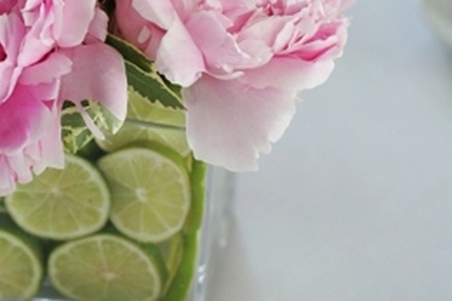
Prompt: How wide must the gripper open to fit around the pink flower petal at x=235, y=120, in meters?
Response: About 0.041m.

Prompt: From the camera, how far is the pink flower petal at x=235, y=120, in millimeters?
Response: Close to 659mm.

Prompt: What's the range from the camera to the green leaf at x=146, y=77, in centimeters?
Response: 67.2cm, roughly.

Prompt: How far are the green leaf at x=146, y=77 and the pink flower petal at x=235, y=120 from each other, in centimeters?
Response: 4.0cm

